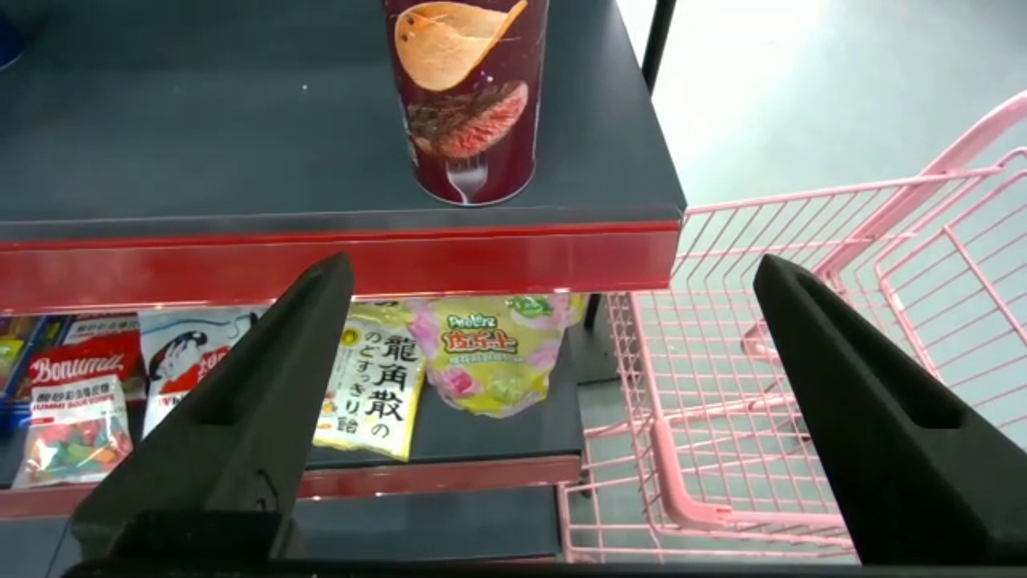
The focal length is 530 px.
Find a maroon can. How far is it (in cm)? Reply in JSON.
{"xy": [469, 45], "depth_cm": 19.6}
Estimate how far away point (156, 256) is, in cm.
25.7
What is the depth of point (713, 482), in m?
1.07
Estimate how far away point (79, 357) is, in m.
0.63
